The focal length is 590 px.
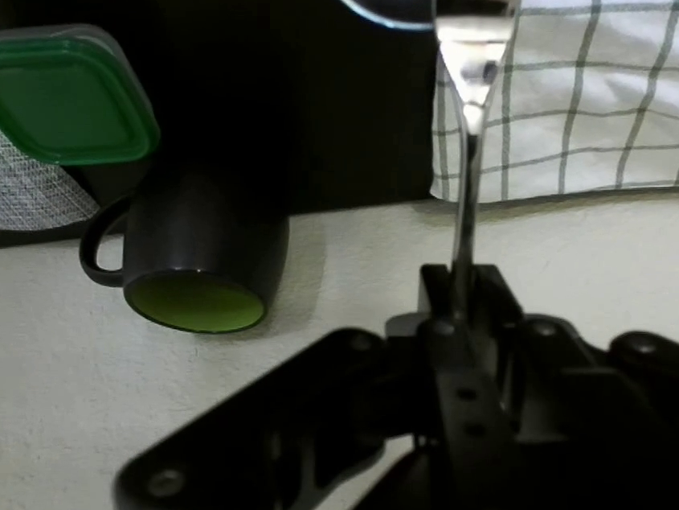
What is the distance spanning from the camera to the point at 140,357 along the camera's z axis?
17.44 inches

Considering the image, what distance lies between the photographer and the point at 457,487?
75mm

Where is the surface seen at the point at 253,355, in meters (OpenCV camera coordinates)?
(-0.061, 0.072, 0.425)

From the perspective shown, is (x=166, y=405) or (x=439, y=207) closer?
(x=166, y=405)

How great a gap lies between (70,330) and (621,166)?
0.422 m

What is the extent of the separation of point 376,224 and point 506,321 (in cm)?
32.5

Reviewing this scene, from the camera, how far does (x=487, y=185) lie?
38.7cm

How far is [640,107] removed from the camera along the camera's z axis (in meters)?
0.336

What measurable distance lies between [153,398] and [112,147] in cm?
18.0

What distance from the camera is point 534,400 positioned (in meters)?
0.117

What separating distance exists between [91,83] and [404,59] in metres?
0.172

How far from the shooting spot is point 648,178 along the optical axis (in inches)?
15.42

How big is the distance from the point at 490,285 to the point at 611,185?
0.948ft

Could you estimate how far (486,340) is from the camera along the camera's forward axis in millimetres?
148

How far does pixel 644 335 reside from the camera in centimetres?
12.2

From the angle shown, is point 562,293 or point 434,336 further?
point 562,293

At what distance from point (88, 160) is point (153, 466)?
1.041 feet

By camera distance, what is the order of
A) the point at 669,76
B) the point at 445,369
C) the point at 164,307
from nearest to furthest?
the point at 445,369 → the point at 669,76 → the point at 164,307

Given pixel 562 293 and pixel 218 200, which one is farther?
pixel 562 293

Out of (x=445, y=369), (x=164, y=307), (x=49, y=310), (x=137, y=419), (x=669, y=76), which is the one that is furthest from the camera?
(x=49, y=310)

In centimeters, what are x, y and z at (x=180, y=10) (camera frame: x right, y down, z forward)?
(-8.4, -13.0, 31.2)

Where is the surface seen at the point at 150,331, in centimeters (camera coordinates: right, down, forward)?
(-14.3, 5.8, 45.2)

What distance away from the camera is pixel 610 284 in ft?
1.298
